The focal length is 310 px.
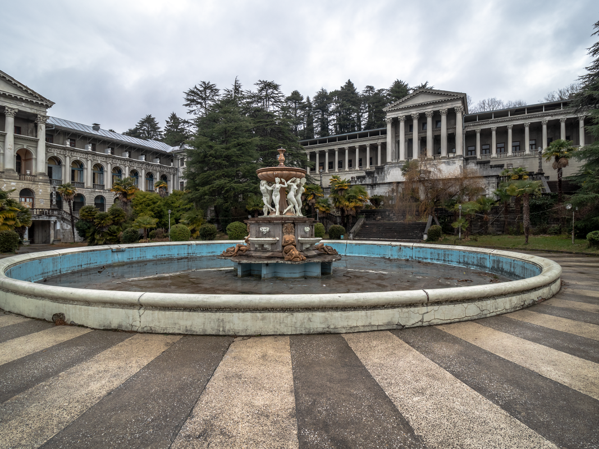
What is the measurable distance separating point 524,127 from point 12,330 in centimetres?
7115

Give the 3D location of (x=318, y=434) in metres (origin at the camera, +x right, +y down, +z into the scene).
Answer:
(0.16, 1.79, 2.65)

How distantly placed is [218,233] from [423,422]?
32376 millimetres

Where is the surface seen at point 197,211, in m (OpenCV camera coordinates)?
(-11.01, -1.38, 32.95)

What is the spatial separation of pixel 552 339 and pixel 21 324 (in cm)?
897

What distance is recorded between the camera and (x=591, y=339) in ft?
16.4

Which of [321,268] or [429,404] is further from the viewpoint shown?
[321,268]

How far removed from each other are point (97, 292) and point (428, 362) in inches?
209

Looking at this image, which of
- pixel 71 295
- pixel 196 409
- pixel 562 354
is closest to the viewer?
pixel 196 409

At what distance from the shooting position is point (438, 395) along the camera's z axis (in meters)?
3.31

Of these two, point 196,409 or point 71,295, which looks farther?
point 71,295

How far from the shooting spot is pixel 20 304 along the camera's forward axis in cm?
588

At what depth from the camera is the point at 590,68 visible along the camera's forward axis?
93.1 feet

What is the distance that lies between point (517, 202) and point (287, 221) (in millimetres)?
26305

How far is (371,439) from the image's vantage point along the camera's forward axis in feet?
8.55

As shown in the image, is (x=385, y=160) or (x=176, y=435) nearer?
(x=176, y=435)

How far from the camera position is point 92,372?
371 cm

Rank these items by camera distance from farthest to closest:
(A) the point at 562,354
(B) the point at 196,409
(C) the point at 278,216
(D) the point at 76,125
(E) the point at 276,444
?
1. (D) the point at 76,125
2. (C) the point at 278,216
3. (A) the point at 562,354
4. (B) the point at 196,409
5. (E) the point at 276,444

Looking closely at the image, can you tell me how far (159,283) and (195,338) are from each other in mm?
6016

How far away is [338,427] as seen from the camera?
2.77 m

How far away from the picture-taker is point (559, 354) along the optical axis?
4.44 meters

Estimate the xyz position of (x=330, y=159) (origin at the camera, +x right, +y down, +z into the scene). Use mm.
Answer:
(7487, -15825, 75109)

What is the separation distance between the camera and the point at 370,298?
17.1ft
